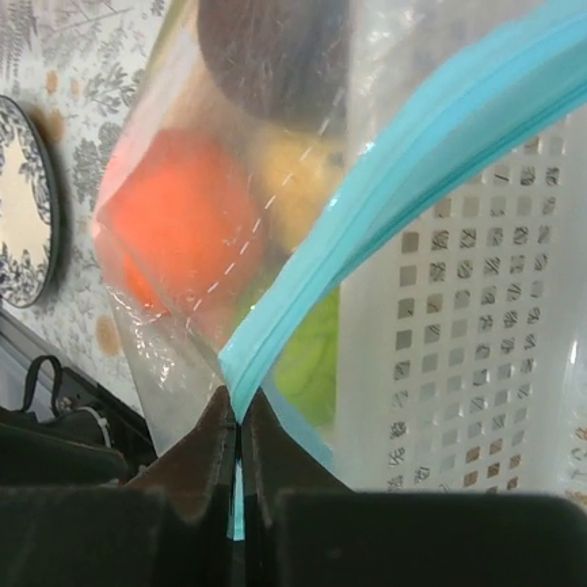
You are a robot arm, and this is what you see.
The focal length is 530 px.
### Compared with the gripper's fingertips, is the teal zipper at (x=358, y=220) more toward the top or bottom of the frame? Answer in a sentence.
The teal zipper at (x=358, y=220) is closer to the top edge than the gripper's fingertips.

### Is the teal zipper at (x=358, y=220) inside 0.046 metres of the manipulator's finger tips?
No

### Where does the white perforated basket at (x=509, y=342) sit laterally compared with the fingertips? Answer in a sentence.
To be in line with the white perforated basket, the fingertips should slide 0.101 metres right.

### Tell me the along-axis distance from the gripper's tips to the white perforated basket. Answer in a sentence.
The fingertips would draw even with the white perforated basket after a forward move of 0.046 metres.

